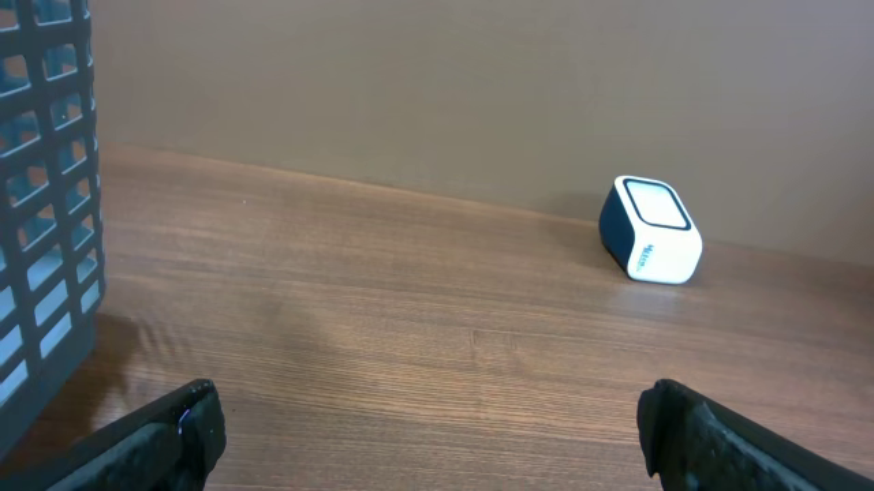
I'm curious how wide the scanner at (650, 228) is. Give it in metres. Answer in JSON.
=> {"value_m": 0.121}
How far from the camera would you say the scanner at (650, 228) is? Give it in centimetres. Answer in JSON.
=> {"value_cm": 50.3}
